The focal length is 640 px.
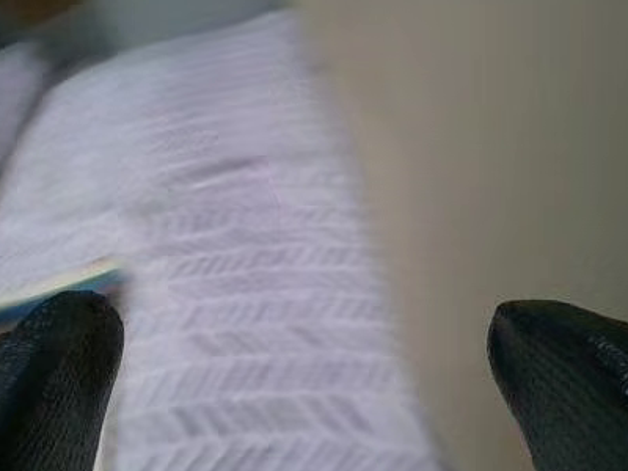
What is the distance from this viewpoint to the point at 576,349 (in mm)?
80

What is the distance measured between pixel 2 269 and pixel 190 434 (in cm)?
31.6

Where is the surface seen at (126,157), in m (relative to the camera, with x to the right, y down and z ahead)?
(-0.229, -0.095, 0.768)

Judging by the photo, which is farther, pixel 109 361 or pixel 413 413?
pixel 413 413

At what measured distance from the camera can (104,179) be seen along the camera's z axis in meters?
0.734

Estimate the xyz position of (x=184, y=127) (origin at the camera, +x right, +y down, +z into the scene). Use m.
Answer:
(-0.165, -0.136, 0.806)

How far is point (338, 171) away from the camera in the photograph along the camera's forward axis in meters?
0.659

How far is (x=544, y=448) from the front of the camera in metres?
0.088

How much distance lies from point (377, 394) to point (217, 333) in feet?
0.455

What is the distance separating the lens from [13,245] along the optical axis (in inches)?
25.56

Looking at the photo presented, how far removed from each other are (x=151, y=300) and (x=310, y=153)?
256 mm

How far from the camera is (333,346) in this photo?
469 millimetres

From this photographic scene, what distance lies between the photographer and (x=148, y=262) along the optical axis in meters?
0.586

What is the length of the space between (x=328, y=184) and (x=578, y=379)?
0.570 m

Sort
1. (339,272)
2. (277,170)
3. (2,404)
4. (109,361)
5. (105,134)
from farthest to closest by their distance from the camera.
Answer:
(105,134) → (277,170) → (339,272) → (109,361) → (2,404)

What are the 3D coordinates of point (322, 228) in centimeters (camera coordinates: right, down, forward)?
(0.7, -0.6, 58.7)

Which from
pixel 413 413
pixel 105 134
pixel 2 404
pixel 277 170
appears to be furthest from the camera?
pixel 105 134

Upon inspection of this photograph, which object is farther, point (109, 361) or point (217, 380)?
point (217, 380)

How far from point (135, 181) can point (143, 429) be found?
0.356 meters

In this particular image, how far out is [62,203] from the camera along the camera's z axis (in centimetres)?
70.6

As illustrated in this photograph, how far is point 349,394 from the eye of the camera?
1.427ft

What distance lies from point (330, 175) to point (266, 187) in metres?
0.067

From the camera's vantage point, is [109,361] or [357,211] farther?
[357,211]
